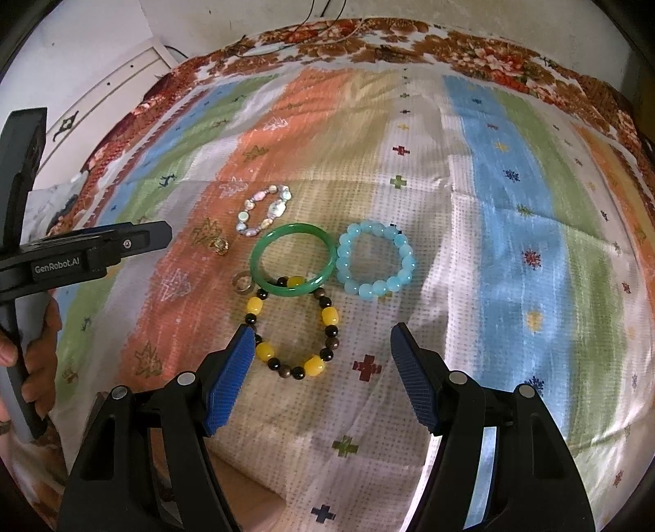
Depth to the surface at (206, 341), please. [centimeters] ~18.9 cm
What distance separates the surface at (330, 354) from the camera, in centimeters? ~17.0 cm
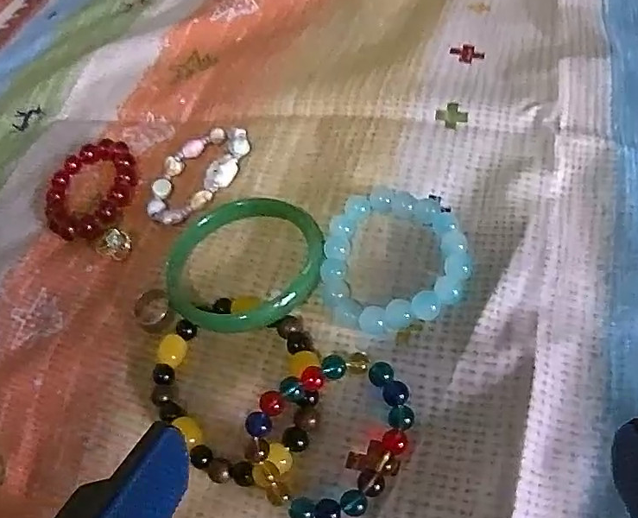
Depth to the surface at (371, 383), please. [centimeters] ~20.2 cm
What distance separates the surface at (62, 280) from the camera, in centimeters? ~27.1 cm
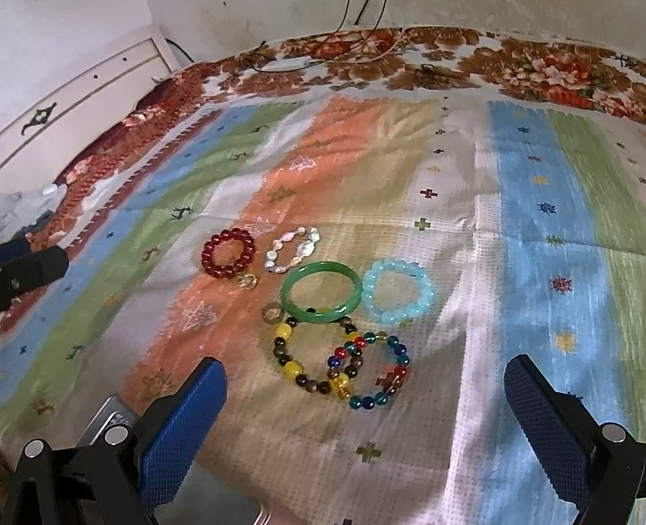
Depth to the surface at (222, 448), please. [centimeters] ~22.8 cm
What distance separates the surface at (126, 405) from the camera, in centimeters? ~20.2 cm
